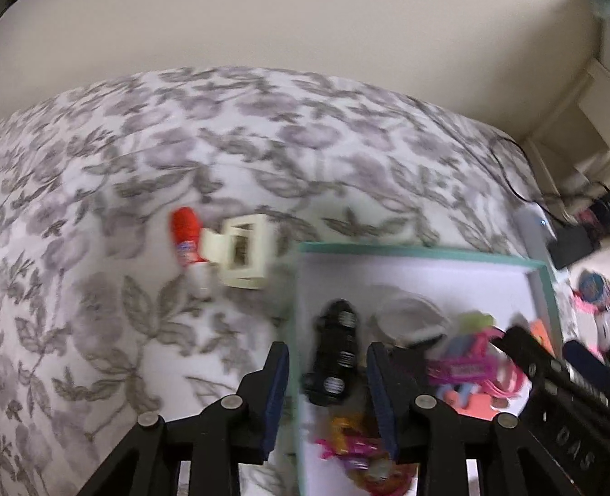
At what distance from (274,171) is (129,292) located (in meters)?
0.171

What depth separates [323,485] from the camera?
0.147m

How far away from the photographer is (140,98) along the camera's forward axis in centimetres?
30.7

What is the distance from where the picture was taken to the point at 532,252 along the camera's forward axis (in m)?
0.273

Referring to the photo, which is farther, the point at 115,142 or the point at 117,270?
the point at 115,142

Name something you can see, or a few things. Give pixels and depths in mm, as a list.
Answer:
- black toy car [334,353]: 168 mm
- cream hair clip [243,255]: 200 mm
- shallow teal-edged tray [543,294]: 235 mm
- red-capped bottle [187,244]: 200 mm
- bed [145,148]: 262 mm

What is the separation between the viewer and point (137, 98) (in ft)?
1.007

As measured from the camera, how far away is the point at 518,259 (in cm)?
23.2

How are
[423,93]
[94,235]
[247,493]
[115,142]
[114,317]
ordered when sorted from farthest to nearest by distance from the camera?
1. [423,93]
2. [115,142]
3. [94,235]
4. [114,317]
5. [247,493]

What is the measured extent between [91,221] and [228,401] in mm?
252

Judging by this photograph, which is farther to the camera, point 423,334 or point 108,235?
point 108,235

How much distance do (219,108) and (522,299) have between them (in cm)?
42.4

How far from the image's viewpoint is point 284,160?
0.269 metres

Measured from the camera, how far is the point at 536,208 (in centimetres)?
28.0

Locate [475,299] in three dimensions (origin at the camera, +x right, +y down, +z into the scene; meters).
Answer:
(0.166, 0.047, 0.233)

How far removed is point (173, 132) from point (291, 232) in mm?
191

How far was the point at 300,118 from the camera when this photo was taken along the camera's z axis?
0.309m

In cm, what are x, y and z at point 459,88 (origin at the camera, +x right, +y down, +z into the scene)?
(26.7, -29.8, 38.8)
